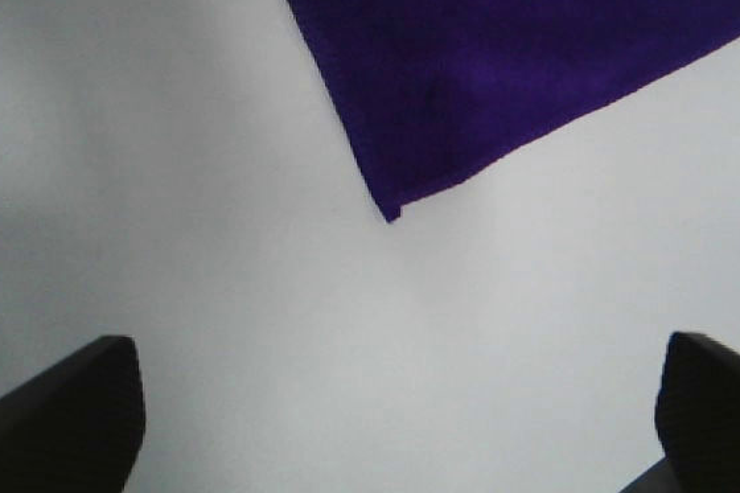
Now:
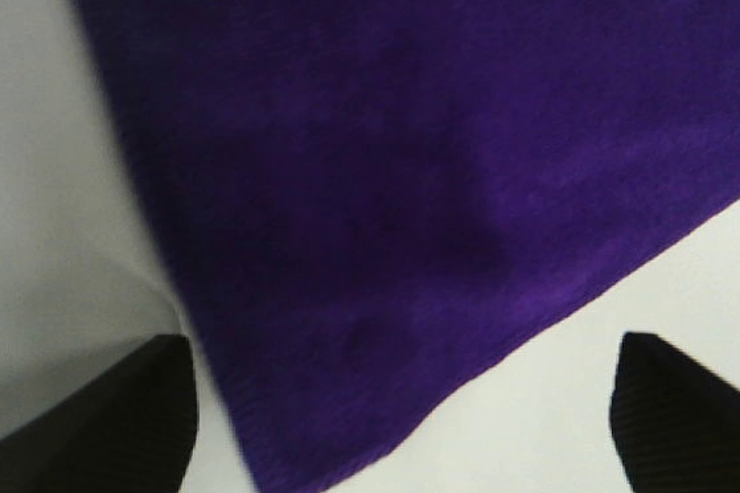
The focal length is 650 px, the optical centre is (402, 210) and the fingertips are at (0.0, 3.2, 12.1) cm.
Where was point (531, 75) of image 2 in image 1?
out of view
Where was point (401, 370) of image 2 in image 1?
[468, 123]
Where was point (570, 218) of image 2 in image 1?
[602, 21]
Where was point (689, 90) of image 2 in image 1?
out of view
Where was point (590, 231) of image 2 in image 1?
[620, 33]
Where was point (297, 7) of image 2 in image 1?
out of view
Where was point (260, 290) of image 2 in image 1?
[362, 49]
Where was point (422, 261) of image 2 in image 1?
[478, 40]
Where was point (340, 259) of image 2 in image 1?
[416, 31]
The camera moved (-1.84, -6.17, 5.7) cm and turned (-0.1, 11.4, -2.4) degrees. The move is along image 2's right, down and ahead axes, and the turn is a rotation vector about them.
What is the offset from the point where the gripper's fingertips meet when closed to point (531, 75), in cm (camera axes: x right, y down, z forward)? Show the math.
In image 1: out of view, so can't triangulate
Depth by eye ≈ 14.9 cm
Right of the camera = (x - centre x) × depth / focal length = (531 - 402) × 14.9 / 650 = 3.0 cm
Down from the camera = (y - centre y) × depth / focal length = (75 - 210) × 14.9 / 650 = -3.1 cm
Offset = (right, down, depth) - fingertips = (3.0, -3.1, 14.9) - (0.0, 3.2, 12.1) = (3.0, -6.3, 2.8) cm
Would closing now pinch that exact spot? no
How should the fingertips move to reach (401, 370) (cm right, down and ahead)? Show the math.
In image 1: (468, 123)
Lens distortion: small
Corrected for the turn = (468, 123) rotated by (0.1, -11.4, 2.4) degrees = (342, 122)
Disparity in y = 122 - 370 = -248 px
Pixels from centre = 122 - 210 = -88 px
Depth = (focal length × move down - pixels from centre × move ahead) / disparity = (650 × (-6.17) - (-88) × 5.7) / (-248) = (-4010.5 - (-501.6)) / (-248) = -3508.9 / (-248) = 14.1 cm
Right of the camera = (x - centre x) × depth / focal length = (401 - 402) × 14.1 / 650 = 0.0 cm
Down from the camera = (y - centre y) × depth / focal length = (370 - 210) × 14.1 / 650 = 3.5 cm
Offset = (right, down, depth) - fingertips = (0.0, 3.5, 14.1) - (0.0, 3.2, 12.1) = (0.0, 0.3, 2.0) cm
Would closing now pinch that exact spot? no
